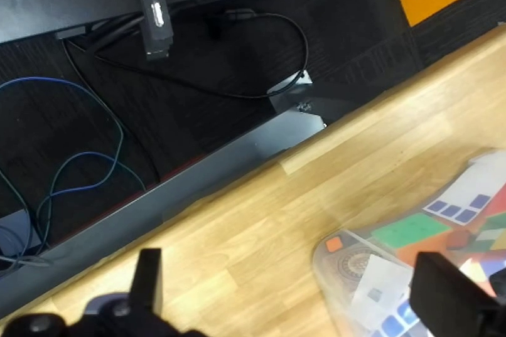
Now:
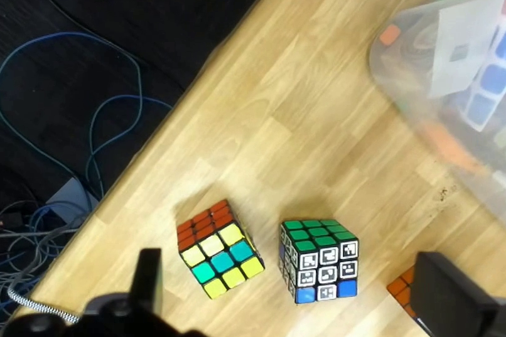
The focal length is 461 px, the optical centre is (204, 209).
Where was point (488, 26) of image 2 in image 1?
[397, 289]
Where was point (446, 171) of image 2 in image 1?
out of view
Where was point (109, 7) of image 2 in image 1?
[116, 75]
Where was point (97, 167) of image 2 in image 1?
[50, 208]
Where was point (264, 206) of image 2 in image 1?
out of view
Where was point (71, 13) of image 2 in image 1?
[80, 67]
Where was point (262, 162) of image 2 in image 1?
[207, 301]
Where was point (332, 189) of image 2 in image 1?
out of view
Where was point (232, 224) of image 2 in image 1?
out of view
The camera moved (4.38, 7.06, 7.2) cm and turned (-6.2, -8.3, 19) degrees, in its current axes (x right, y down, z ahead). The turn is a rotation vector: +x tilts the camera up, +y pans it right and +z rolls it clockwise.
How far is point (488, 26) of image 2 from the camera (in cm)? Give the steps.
Same point in image 1: (397, 289)
Lens distortion: small
With the camera's turn undone = (397, 289) rotated by (6.2, 8.3, -19) degrees = (488, 160)
Shift in y = 160 - 26 = 134 px
Pixels from centre = 160 - 209 = -49 px
Depth = (focal length * move down - pixels from centre * move ahead) / shift = (461 * 7.06 - (-49) * 7.2) / 134 = (3254.66 - (-352.8)) / 134 = 3607.46 / 134 = 26.9 cm
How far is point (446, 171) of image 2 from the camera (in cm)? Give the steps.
Same point in image 1: out of view, so can't triangulate
Depth by eye ≈ 43.0 cm
